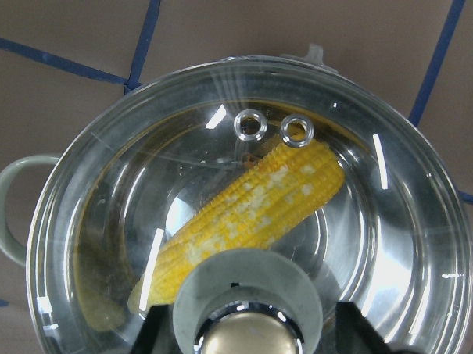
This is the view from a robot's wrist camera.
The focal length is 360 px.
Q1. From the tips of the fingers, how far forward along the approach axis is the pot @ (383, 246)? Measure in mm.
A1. ~93 millimetres

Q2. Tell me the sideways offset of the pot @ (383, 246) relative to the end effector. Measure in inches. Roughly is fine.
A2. right by 4 inches

